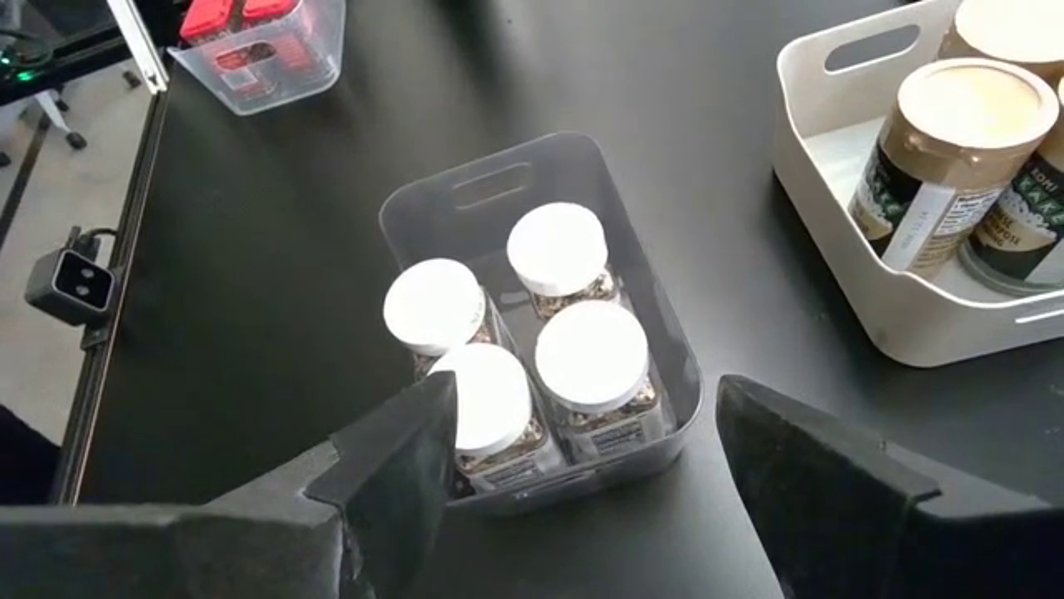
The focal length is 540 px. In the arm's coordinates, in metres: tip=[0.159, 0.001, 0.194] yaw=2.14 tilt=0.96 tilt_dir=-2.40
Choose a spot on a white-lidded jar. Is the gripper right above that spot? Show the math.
White-lidded jar: pixel (556, 243)
Where the gripper would land: (653, 547)
Gap right in the picture ~ -0.025 m
Gap up in the picture ~ 0.111 m
Picture right, in the arm's axes = (cos(yaw), sin(yaw)) = (cos(2.14), sin(2.14)) = (-0.539, 0.842)
Picture up, in the arm's axes = (-sin(yaw), cos(yaw)) = (-0.842, -0.539)
Move = gap right * picture right + gap up * picture up = -0.025 * (-0.539, 0.842) + 0.111 * (-0.842, -0.539) = (-0.080, -0.081) m
Goal = tip + move = (0.159, 0.001) + (-0.080, -0.081) = (0.079, -0.080) m
Distance to move = sqrt((-0.080)**2 + (-0.081)**2) = 0.114 m
Lined up (within 0.02 m)? 0.114 >= 0.02, so no
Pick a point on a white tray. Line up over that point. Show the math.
White tray: pixel (936, 323)
Where the gripper would land: (653, 547)
Gap right in the picture ~ 0.143 m
Gap up in the picture ~ 0.085 m
Picture right, in the arm's axes = (cos(yaw), sin(yaw)) = (cos(2.14), sin(2.14)) = (-0.539, 0.842)
Picture up, in the arm's axes = (-sin(yaw), cos(yaw)) = (-0.842, -0.539)
Move = gap right * picture right + gap up * picture up = 0.143 * (-0.539, 0.842) + 0.085 * (-0.842, -0.539) = (-0.149, 0.075) m
Goal = tip + move = (0.159, 0.001) + (-0.149, 0.075) = (0.010, 0.076) m
Distance to move = sqrt((-0.149)**2 + 0.075**2) = 0.167 m
Lined up before moving (within 0.02 m)? 0.167 >= 0.02, so no
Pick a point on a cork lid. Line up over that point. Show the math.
Cork lid: pixel (976, 102)
Where the gripper would land: (653, 547)
Gap right in the picture ~ 0.165 m
Gap up in the picture ~ 0.159 m
Picture right, in the arm's axes = (cos(yaw), sin(yaw)) = (cos(2.14), sin(2.14)) = (-0.539, 0.842)
Picture up, in the arm's axes = (-sin(yaw), cos(yaw)) = (-0.842, -0.539)
Move = gap right * picture right + gap up * picture up = 0.165 * (-0.539, 0.842) + 0.159 * (-0.842, -0.539) = (-0.223, 0.053) m
Goal = tip + move = (0.159, 0.001) + (-0.223, 0.053) = (-0.064, 0.054) m
Distance to move = sqrt((-0.223)**2 + 0.053**2) = 0.229 m
Lined up before moving (within 0.02 m)? 0.229 >= 0.02, so no
